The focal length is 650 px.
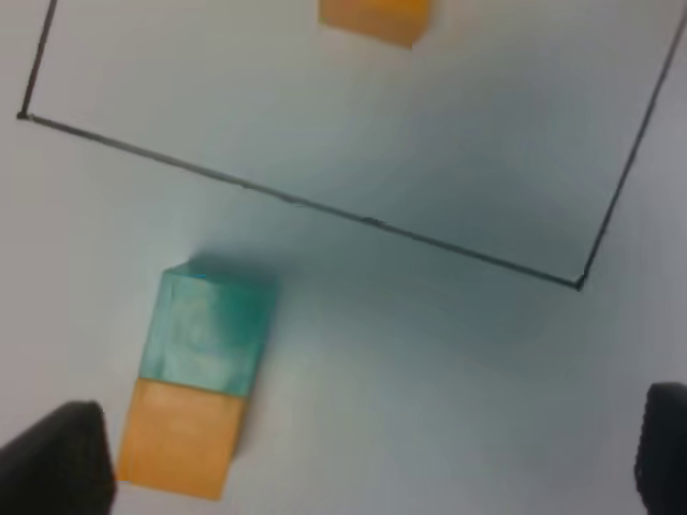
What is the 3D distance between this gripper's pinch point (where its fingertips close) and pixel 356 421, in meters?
0.162

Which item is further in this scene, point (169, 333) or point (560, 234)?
point (560, 234)

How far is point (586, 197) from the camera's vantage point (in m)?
0.276

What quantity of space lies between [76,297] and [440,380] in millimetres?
155

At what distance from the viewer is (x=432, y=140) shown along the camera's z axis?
271 millimetres

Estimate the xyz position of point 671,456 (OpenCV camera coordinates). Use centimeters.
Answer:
(5.3, 3.2, 10.8)

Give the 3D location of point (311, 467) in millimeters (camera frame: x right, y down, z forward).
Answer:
(-14, 89, 278)

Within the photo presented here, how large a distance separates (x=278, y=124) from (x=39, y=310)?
0.406ft

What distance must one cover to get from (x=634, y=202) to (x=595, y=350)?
2.55 inches

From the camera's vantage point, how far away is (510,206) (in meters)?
0.275

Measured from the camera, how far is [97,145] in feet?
0.870

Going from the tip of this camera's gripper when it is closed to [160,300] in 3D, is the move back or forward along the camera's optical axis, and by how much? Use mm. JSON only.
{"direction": "forward", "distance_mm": 116}

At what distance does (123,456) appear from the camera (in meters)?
0.240

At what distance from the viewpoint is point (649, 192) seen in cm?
27.7

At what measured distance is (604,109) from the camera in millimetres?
274

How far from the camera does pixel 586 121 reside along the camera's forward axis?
274 millimetres

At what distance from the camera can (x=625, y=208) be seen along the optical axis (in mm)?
277

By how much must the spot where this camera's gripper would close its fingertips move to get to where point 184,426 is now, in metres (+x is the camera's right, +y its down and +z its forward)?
(-0.061, 0.031, 0.120)

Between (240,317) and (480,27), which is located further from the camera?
(480,27)

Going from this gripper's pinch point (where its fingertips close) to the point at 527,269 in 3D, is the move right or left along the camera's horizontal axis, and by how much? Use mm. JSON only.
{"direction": "right", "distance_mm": 74}

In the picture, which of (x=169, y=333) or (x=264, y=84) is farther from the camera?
(x=264, y=84)

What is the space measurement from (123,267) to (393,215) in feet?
0.371

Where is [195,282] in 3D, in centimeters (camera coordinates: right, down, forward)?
(-5.4, 0.9, 23.5)

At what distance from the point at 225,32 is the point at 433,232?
0.383ft

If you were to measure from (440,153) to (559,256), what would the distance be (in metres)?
0.067
